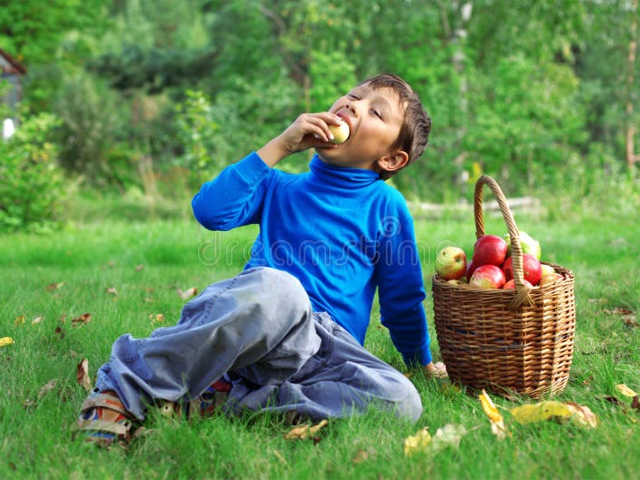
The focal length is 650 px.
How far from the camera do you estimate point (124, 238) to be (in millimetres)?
6412

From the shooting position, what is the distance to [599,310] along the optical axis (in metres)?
3.47

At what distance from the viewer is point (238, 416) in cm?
216

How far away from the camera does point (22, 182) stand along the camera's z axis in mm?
7088

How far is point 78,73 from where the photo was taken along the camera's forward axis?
1800 centimetres

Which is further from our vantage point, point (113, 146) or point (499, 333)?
point (113, 146)

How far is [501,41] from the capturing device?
46.6 ft

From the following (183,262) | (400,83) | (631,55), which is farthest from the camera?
(631,55)

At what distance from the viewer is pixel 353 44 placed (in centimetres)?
1427

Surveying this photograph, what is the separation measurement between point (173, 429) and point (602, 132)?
24.0 meters

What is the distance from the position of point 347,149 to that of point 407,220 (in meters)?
0.37

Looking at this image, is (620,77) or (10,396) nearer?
(10,396)

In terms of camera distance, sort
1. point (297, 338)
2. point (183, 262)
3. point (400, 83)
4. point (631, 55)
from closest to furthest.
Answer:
point (297, 338)
point (400, 83)
point (183, 262)
point (631, 55)

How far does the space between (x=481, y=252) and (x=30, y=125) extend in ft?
20.2

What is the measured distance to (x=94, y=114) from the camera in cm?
1561

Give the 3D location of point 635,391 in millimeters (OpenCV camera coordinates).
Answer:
(1140, 548, 2334)

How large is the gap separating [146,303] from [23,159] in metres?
4.50

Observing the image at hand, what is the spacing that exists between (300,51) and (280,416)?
48.1 ft

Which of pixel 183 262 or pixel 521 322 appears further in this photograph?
pixel 183 262

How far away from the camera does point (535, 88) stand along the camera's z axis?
13379 mm

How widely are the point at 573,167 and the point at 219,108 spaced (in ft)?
23.6

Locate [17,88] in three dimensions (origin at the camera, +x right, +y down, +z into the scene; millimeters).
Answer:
(-6119, -3065, 13310)

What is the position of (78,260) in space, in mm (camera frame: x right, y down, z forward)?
(-1968, 165, 5355)
